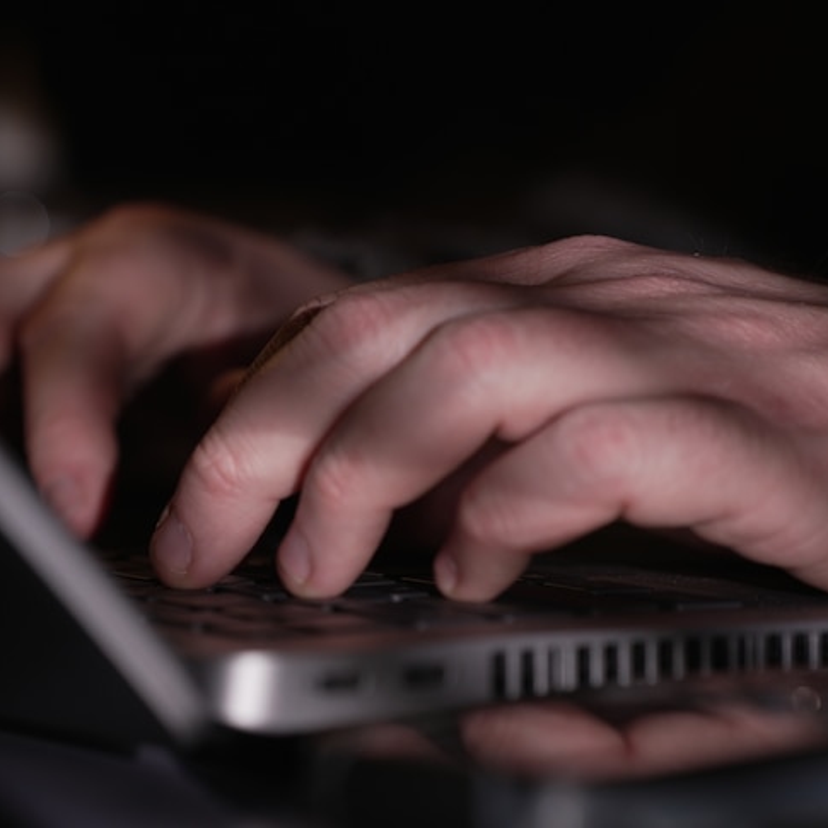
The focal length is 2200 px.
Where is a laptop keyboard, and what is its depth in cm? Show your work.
Position in the image: (420, 601)
Opposite edges: (144, 606), (794, 596)
Apparent span = sqrt((794 - 144)^2 + (606 - 596)^2) = 650 px
Physical span ≈ 12.4 cm
Distance = focal length * physical span / apparent span = 2200 * 12.4 / 650 = 42.0 cm
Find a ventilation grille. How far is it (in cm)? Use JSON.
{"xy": [656, 661], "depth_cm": 38.0}
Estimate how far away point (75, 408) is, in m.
0.588
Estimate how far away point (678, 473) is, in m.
0.408
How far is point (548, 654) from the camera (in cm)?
37.0
